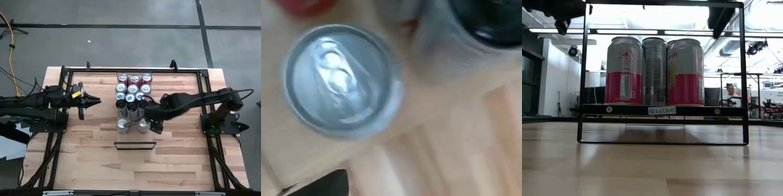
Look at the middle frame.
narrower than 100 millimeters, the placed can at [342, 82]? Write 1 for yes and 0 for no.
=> 1
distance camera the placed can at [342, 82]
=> 131 millimeters
